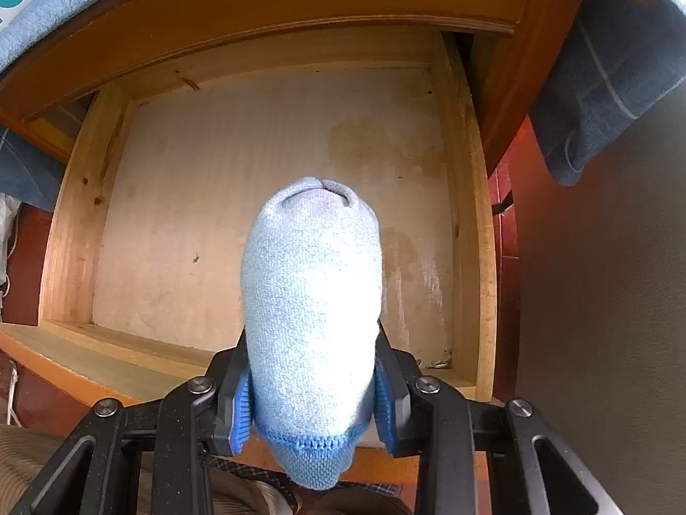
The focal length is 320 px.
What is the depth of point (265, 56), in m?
0.28
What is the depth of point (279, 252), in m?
0.09
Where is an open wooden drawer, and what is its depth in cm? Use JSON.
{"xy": [75, 222], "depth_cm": 25.7}
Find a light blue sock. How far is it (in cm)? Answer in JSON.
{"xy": [312, 306], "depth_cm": 8.3}
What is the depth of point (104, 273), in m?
0.28
